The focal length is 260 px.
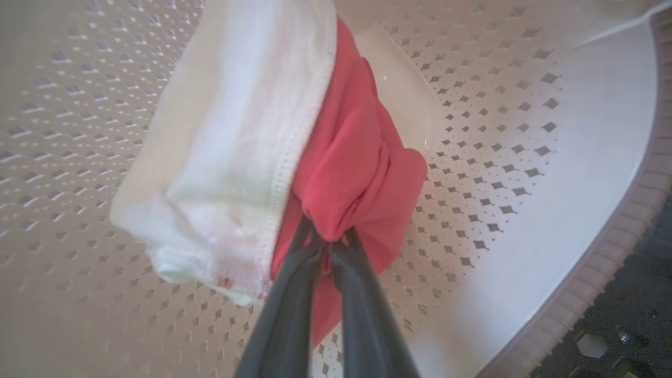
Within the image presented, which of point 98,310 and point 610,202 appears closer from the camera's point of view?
point 610,202

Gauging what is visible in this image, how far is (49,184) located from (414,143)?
238mm

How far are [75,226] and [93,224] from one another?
0.013 metres

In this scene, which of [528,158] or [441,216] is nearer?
[528,158]

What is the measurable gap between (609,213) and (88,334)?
276 mm

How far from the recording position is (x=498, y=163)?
16.5 cm

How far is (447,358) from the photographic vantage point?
133 millimetres

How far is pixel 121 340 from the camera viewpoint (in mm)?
153

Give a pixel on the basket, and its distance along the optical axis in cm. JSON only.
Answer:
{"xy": [525, 158], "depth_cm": 14.9}

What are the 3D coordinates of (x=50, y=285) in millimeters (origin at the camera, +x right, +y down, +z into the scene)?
(-157, 58, 134)

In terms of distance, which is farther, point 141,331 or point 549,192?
point 141,331

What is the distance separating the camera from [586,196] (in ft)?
0.390

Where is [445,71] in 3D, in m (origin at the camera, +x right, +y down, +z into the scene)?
(0.075, -0.074, 0.171)

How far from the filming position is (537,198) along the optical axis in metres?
0.139

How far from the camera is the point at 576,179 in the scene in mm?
124

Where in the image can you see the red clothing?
[362, 158]

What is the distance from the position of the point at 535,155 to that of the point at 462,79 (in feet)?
0.212

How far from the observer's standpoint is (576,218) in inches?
4.72

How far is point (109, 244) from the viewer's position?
0.579ft
